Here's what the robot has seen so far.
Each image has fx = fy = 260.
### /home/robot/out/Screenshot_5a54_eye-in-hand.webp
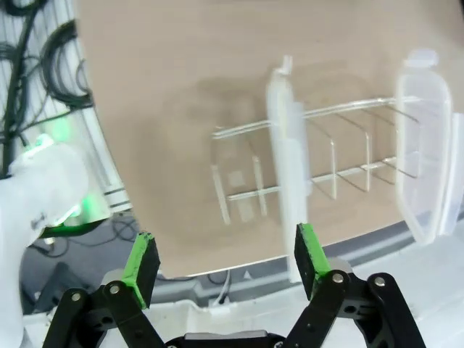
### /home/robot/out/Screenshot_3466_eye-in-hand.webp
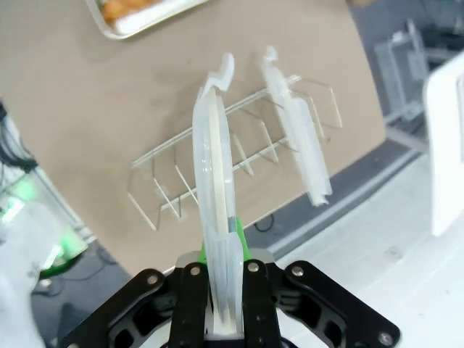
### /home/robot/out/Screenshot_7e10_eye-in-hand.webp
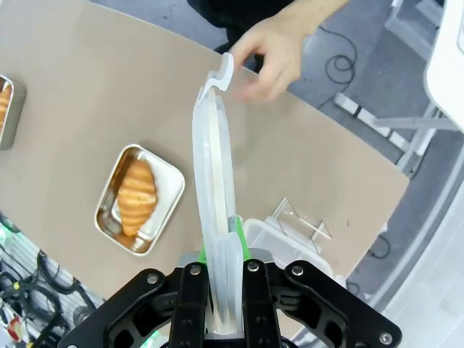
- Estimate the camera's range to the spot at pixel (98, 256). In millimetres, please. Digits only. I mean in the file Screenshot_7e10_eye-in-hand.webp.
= 526
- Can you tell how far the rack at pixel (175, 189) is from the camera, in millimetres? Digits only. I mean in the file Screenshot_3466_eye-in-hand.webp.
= 423
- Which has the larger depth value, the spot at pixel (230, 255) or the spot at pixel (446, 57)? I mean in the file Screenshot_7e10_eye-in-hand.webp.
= spot at pixel (446, 57)
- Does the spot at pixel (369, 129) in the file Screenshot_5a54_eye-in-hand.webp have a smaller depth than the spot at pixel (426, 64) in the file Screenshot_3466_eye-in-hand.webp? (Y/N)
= Y.
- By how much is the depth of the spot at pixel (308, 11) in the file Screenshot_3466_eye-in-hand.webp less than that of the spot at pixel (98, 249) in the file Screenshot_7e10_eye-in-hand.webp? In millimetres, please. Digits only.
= 161
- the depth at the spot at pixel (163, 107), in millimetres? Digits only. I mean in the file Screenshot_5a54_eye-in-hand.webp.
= 308
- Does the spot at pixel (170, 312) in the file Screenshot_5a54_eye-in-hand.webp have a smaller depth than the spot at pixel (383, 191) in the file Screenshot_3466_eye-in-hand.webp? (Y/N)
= Y.
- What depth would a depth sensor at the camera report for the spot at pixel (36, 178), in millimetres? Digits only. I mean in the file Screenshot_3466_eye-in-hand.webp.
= 484
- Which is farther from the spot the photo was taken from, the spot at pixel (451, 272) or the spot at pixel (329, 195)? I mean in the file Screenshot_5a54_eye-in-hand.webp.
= spot at pixel (451, 272)
